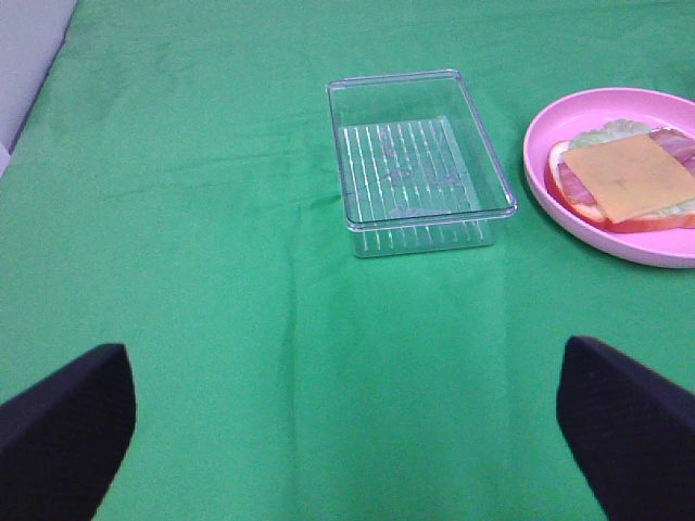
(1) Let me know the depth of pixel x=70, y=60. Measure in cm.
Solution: 64.0
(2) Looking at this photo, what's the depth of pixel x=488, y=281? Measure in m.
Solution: 0.428
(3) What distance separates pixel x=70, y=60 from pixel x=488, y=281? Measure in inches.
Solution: 21.5
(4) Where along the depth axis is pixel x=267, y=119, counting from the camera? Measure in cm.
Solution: 56.3
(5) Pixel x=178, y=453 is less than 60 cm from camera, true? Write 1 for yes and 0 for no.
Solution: 1
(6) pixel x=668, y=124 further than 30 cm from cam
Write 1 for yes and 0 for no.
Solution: 1
